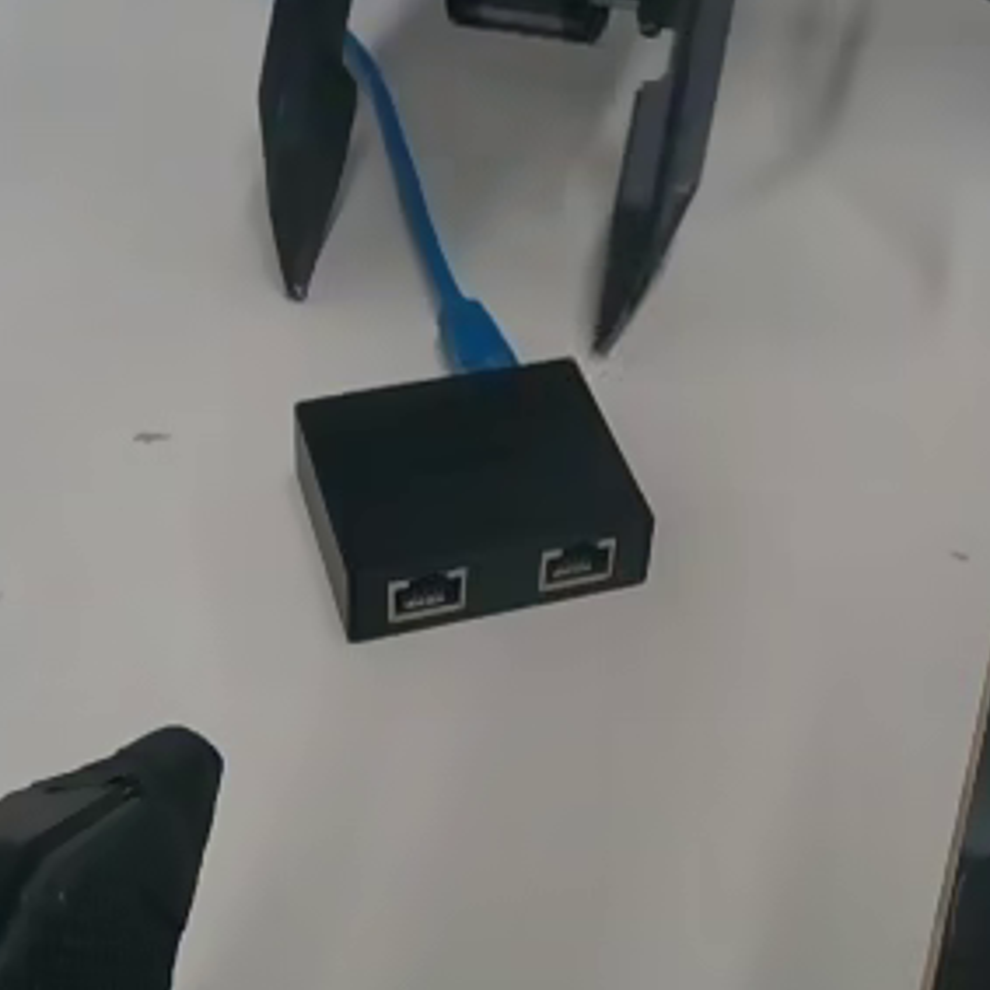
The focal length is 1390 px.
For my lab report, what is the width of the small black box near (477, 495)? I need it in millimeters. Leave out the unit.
54
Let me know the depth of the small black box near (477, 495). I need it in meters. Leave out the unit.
0.234
